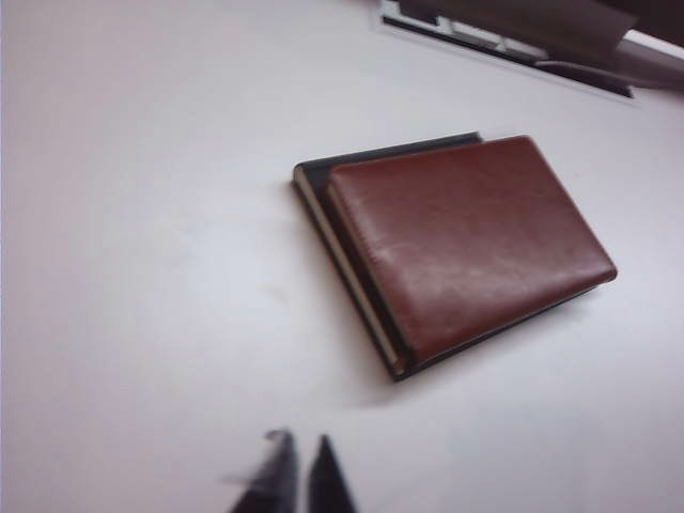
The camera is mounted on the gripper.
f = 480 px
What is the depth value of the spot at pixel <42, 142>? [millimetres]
327 mm.

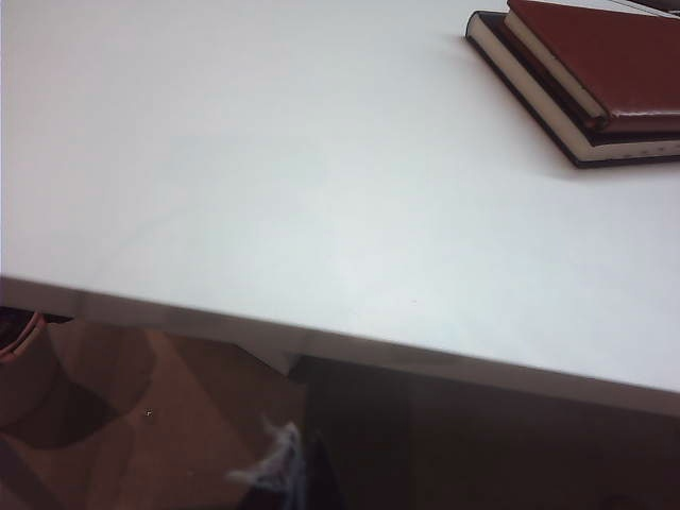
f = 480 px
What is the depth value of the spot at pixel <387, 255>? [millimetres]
252 mm.

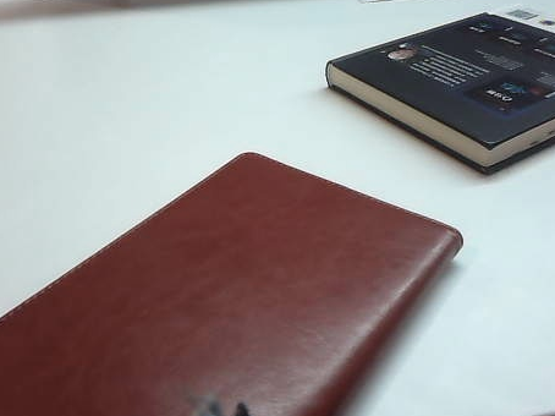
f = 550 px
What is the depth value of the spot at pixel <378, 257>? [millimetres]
277 mm.

